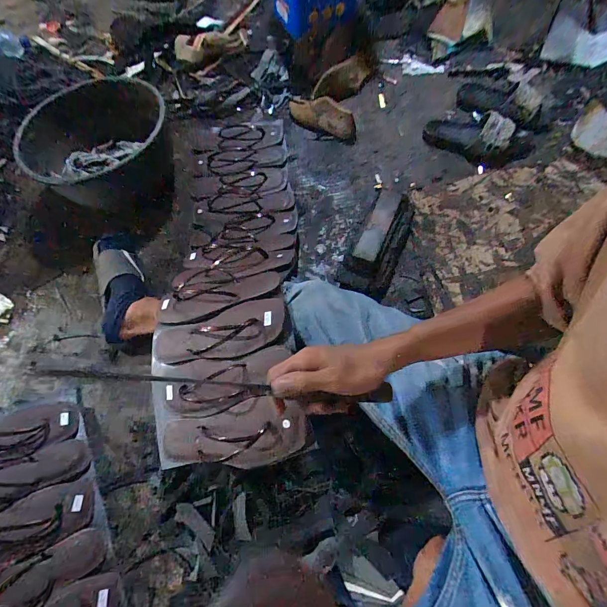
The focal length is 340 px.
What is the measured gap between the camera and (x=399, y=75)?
112.9 centimetres

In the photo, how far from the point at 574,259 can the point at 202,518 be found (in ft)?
2.197

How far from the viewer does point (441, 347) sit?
0.402 m

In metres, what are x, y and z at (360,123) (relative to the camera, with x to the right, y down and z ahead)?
(0.190, -0.599, 1.146)

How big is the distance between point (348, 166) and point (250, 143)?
0.954 feet

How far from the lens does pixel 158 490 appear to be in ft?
2.078

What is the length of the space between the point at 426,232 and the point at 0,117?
5.151 ft

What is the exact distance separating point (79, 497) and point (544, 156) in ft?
4.194

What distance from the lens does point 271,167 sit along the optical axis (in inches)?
35.99

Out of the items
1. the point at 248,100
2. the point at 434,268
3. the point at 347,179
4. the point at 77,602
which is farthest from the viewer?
the point at 248,100

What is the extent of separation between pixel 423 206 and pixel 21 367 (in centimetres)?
100.0

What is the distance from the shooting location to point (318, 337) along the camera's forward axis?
56.0cm

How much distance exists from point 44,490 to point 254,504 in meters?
0.362

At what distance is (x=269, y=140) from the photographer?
991 mm

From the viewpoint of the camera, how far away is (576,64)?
102.6 cm

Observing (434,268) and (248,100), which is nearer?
(434,268)

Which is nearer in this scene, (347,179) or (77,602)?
(77,602)

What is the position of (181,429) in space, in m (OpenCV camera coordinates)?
(-0.207, 0.214, 0.583)

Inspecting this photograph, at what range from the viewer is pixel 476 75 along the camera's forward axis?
1.060 metres

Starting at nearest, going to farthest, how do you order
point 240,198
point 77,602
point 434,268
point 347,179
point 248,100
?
1. point 77,602
2. point 434,268
3. point 240,198
4. point 347,179
5. point 248,100

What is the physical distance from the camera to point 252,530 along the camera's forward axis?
58.2 centimetres

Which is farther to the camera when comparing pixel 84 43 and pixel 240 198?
pixel 84 43

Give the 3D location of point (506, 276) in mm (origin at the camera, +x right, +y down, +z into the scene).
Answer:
(444, -58, 752)
